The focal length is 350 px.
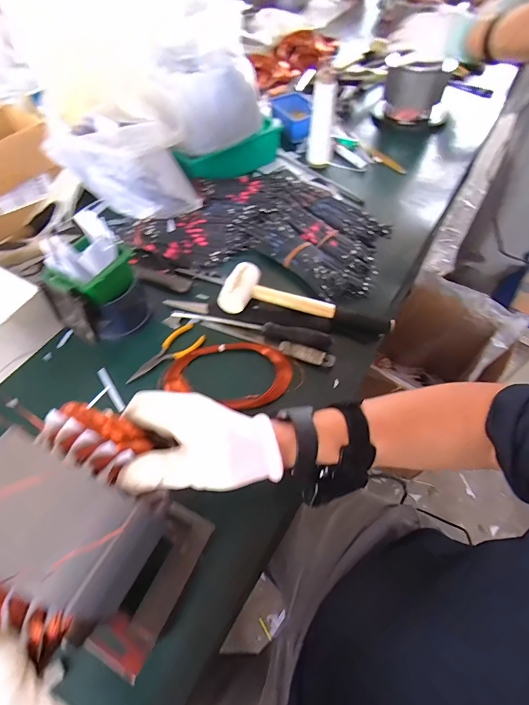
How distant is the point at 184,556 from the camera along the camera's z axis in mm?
354

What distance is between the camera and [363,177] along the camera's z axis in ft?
2.64

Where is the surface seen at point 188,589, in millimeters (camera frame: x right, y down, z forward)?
(-78, 244, 364)

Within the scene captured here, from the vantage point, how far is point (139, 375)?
1.644 feet

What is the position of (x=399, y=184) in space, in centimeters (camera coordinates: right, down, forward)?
(30.5, -38.0, 79.6)

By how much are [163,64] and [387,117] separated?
592 mm

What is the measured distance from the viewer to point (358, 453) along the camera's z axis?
323 millimetres

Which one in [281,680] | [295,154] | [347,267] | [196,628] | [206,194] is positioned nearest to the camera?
[196,628]

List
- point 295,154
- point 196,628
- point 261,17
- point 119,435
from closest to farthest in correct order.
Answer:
point 119,435 < point 196,628 < point 295,154 < point 261,17

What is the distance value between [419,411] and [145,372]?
360 millimetres

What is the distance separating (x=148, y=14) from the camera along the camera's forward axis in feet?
2.61

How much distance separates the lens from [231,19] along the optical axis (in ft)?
2.08

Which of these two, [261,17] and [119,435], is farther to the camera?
[261,17]

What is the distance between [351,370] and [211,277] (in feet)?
0.95

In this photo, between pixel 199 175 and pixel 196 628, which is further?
pixel 199 175

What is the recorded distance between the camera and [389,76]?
0.88m

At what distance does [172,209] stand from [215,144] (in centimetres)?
17.1

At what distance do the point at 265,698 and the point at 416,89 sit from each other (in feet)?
3.88

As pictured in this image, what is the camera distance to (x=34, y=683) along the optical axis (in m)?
0.21

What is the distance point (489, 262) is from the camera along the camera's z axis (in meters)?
1.04

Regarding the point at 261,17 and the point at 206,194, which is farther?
the point at 261,17

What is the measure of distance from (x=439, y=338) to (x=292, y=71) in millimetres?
941

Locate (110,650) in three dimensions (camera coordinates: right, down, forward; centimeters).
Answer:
(-13.5, 26.2, 31.0)
